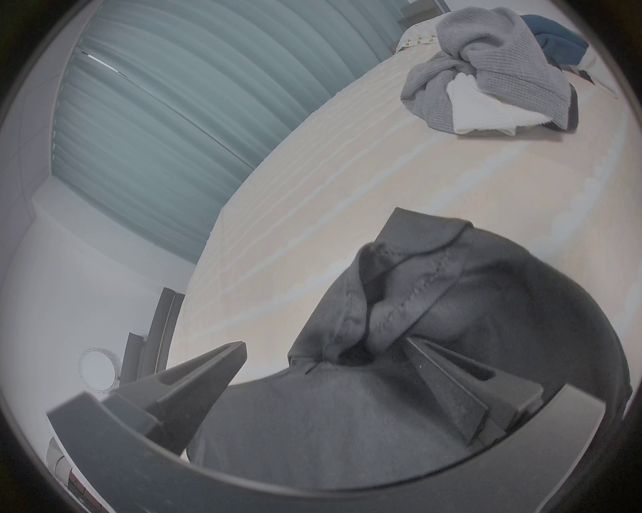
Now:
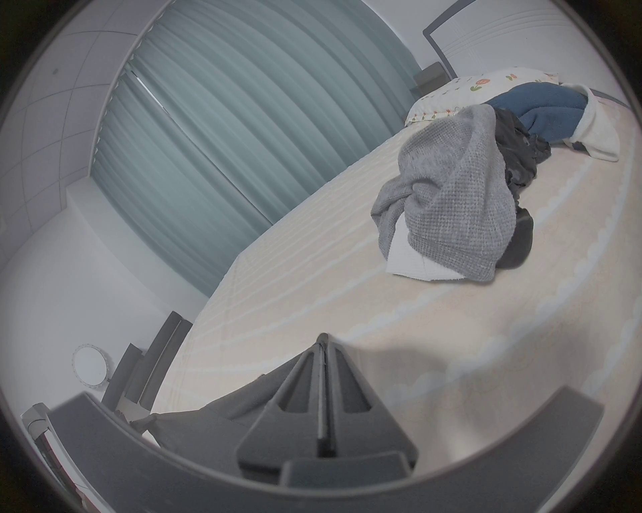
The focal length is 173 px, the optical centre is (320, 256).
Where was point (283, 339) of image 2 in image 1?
[318, 249]
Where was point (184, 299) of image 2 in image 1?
[175, 273]
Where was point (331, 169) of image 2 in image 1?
[314, 101]
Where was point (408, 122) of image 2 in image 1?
[401, 48]
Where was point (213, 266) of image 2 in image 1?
[196, 230]
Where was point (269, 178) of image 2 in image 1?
[246, 118]
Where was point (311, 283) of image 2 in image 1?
[337, 180]
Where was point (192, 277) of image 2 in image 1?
[177, 247]
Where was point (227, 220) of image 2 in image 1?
[204, 175]
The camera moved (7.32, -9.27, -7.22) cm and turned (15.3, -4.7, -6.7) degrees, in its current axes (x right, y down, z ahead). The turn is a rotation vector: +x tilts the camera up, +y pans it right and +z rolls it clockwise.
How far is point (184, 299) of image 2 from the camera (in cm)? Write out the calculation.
Same point in image 1: (175, 273)
Lens distortion: too large to triangulate
Depth ≈ 183.7 cm
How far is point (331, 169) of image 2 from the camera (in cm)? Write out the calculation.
Same point in image 1: (314, 101)
Lens distortion: too large to triangulate
Depth ≈ 119.9 cm
